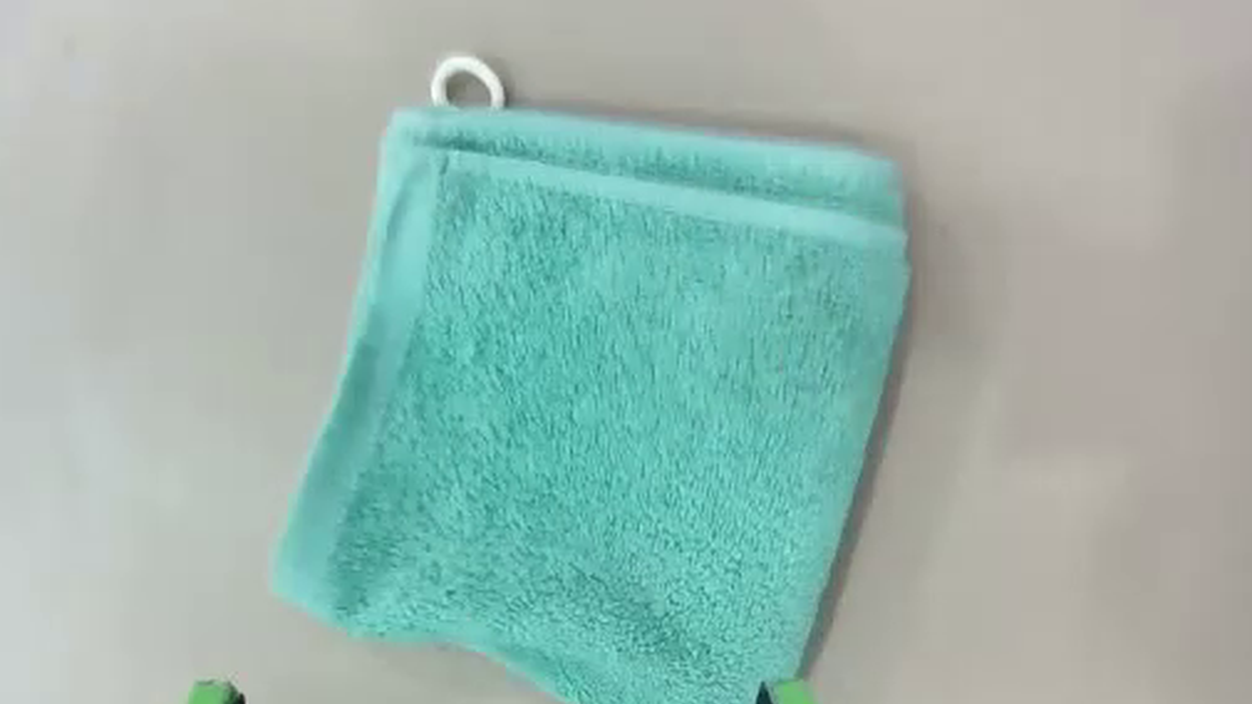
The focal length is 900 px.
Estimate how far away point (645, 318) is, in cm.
26.1
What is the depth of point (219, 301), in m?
0.372
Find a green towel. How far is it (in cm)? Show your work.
Location: (608, 430)
Endpoints: (528, 678), (669, 131)
Apparent span = √((669 − 528)² + (678 − 131)²) = 565 px
True span ≈ 17.7 cm
Depth = focal length × true span ÷ apparent span = 900 × 17.7 ÷ 565 = 28.2 cm
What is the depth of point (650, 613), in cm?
26.7
